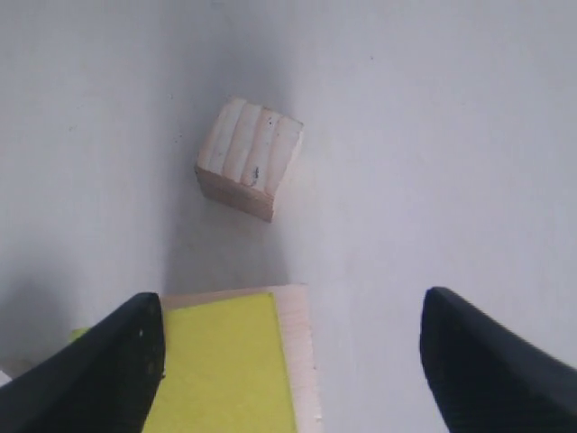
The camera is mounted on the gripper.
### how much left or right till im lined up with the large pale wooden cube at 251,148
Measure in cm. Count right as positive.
-2.1

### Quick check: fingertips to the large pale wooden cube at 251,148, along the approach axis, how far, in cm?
14.8

